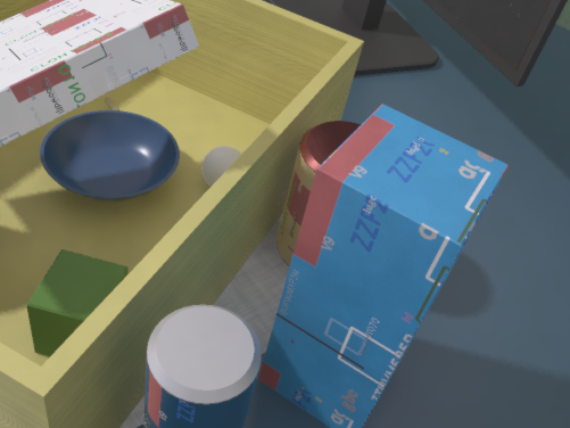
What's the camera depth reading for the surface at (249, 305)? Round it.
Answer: 0.48 meters
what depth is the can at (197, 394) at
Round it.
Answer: 0.28 meters
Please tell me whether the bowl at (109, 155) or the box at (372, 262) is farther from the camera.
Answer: the bowl
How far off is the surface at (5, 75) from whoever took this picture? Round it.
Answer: 0.35 meters
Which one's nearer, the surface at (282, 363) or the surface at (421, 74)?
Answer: the surface at (282, 363)
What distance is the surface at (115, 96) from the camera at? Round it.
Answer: 0.63 meters
